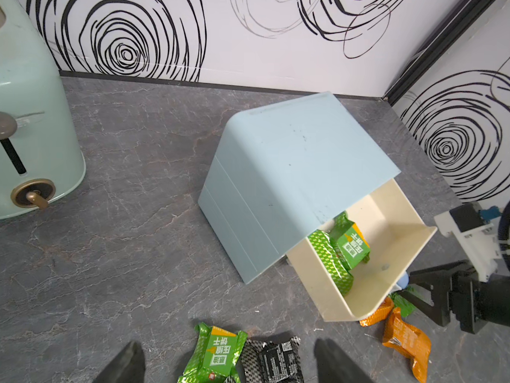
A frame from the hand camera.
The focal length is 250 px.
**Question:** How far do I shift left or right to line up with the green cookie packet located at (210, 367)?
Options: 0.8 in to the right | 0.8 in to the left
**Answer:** 0.8 in to the left

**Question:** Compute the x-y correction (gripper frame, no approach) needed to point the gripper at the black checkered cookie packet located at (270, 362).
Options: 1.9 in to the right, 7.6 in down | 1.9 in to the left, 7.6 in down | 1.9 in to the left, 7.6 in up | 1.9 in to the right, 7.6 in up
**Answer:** 1.9 in to the right, 7.6 in down

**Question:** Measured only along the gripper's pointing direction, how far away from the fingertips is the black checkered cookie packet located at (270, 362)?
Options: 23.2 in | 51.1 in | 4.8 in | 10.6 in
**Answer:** 4.8 in

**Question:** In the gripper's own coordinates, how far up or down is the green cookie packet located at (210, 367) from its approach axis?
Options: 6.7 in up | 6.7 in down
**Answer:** 6.7 in down

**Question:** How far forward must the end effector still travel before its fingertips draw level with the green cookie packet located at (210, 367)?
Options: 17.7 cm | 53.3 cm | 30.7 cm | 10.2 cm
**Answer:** 10.2 cm

